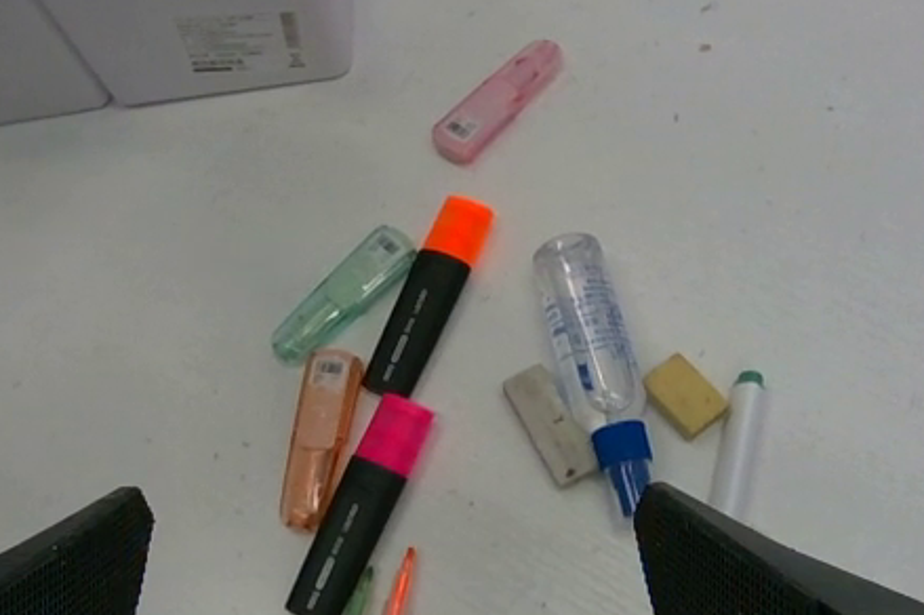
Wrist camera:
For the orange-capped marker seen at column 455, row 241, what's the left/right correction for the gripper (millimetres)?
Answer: 28 mm to the right or so.
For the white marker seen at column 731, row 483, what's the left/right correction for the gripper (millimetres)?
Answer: 138 mm to the right or so.
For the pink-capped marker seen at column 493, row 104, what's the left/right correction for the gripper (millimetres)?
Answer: 49 mm to the right or so.
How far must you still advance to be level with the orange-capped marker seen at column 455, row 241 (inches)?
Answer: Still 8.9 in.
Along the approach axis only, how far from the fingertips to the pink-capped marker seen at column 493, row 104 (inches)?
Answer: 12.0 in from the fingertips.
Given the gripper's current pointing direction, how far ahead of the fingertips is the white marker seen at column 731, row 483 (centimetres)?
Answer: Around 10.6 cm forward.
